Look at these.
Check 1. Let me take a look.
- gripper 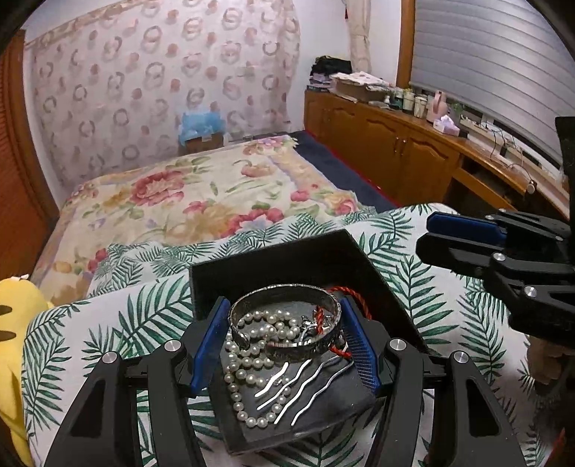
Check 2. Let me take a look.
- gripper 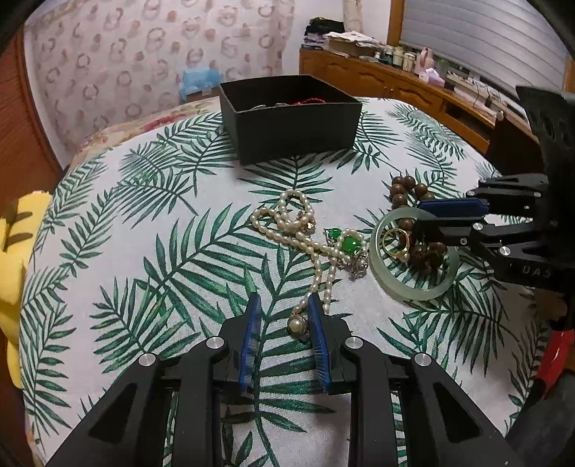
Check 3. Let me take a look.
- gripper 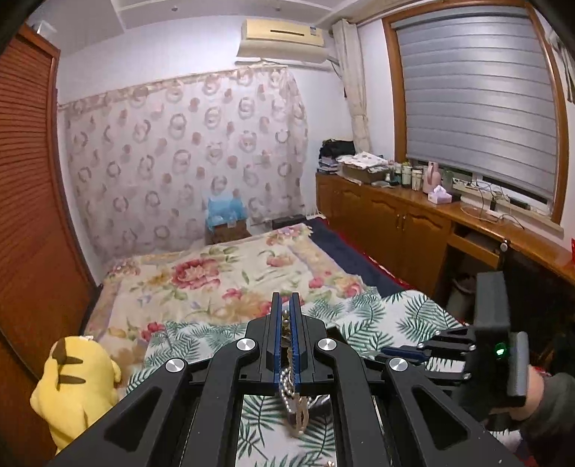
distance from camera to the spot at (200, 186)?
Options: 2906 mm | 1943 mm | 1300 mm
1943 mm
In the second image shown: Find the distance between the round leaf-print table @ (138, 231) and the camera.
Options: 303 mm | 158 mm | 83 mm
158 mm
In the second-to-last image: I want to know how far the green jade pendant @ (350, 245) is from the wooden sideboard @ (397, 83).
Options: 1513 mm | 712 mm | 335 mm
1513 mm
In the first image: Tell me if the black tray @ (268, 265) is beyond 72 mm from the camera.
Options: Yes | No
Yes
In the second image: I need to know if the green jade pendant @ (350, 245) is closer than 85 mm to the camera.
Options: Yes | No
No
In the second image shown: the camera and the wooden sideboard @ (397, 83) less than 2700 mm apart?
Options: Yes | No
Yes
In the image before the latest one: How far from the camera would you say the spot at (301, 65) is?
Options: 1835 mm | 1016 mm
1835 mm
